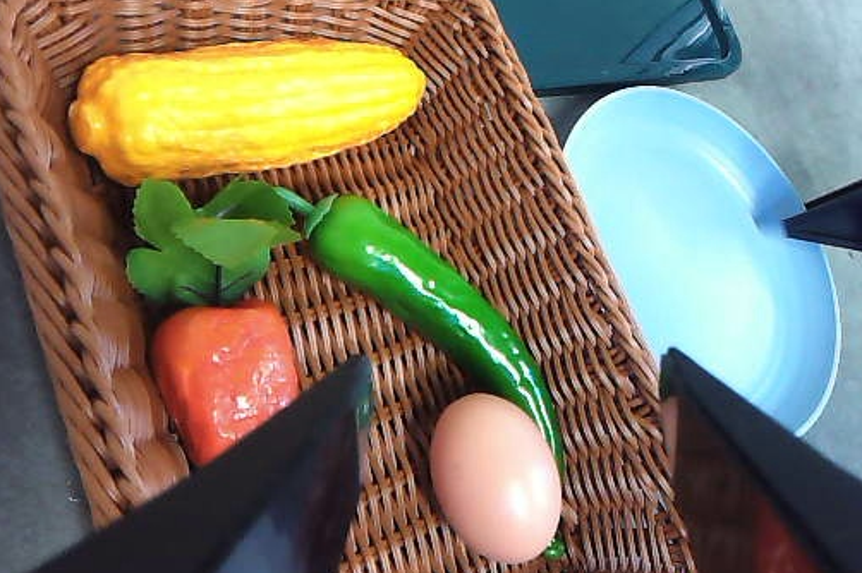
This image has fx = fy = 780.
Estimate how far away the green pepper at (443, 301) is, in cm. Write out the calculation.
True span ≈ 2.6 cm
Edge pixels: (419, 330), (464, 278)
Span in the image = √((464 - 419)² + (330 - 278)²) = 69 px
Depth = focal length · true span / span in the image = 780 · 2.6 / 69 = 29.4 cm
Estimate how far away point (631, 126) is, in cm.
45.1
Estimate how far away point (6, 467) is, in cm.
23.9
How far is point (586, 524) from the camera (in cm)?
32.1
